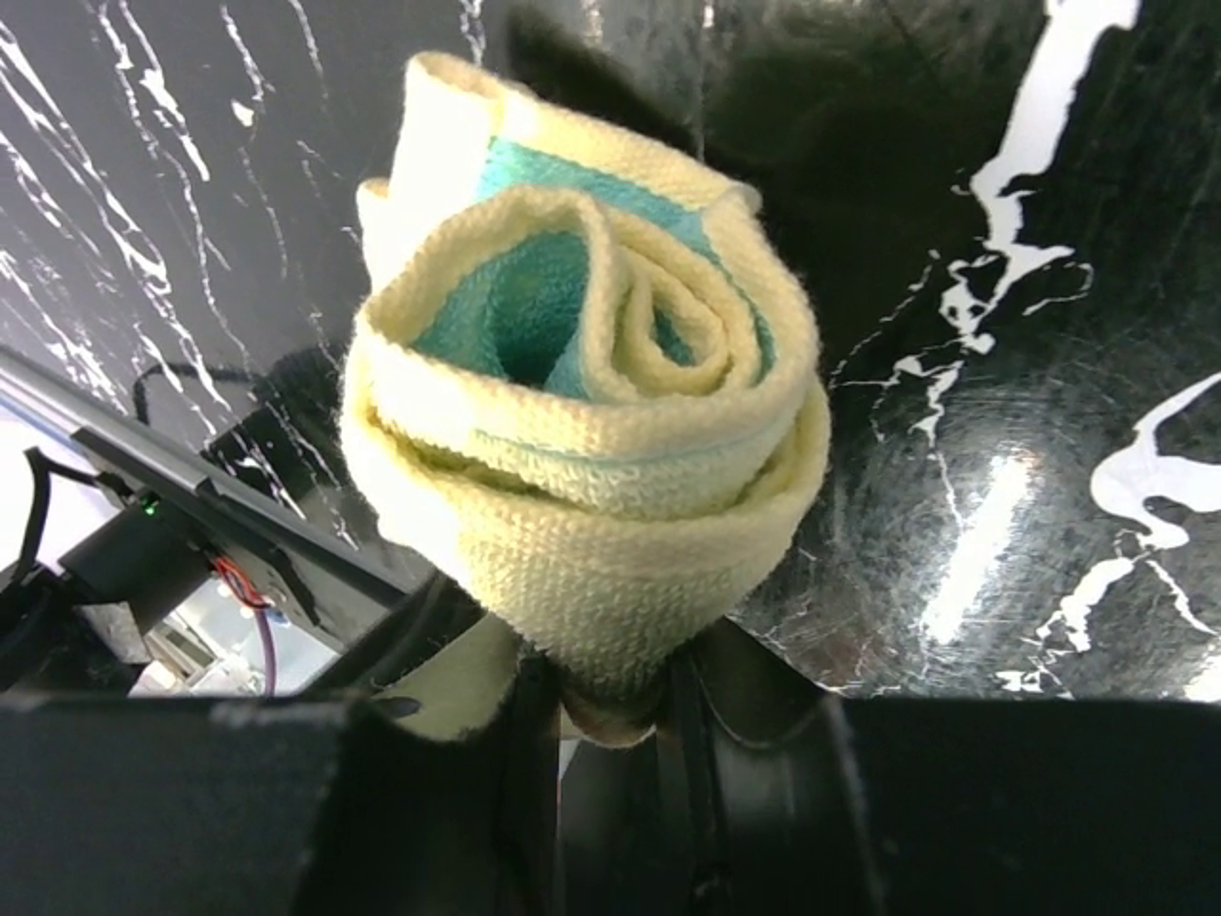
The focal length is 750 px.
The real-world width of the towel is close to 58 millimeters.
